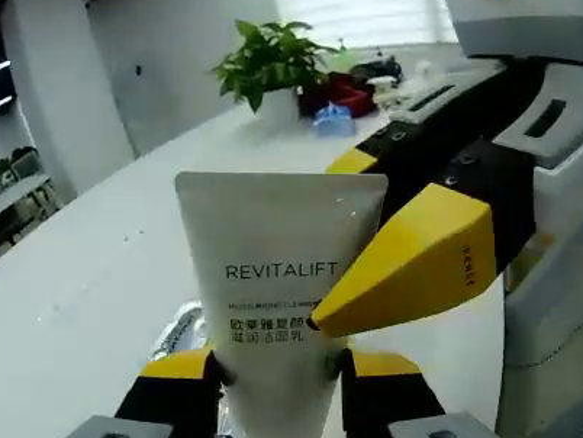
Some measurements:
Query: At what distance from the camera does point (302, 311) appear, in mm?
Result: roughly 92 millimetres
Query: I'm trying to figure out if point (187, 118) or point (302, 306) is closer to the camera. Which?
Result: point (302, 306)
Query: Depth estimate for point (28, 154), please. Give it in mm.
Result: roughly 2640 millimetres
